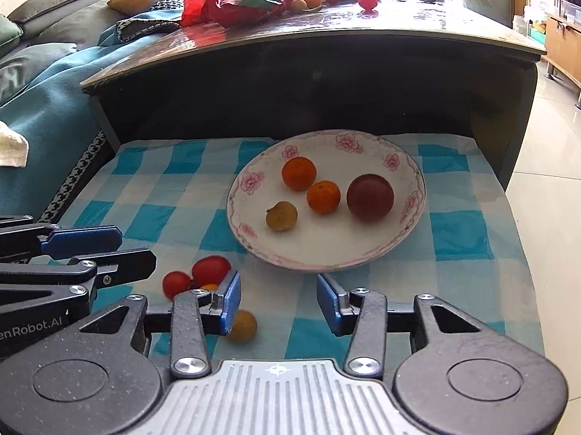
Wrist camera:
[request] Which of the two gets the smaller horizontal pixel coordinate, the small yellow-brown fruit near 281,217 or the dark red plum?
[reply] The small yellow-brown fruit
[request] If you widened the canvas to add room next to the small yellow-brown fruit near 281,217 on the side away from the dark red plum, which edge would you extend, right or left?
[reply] Left
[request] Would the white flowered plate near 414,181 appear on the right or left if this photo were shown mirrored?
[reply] Left
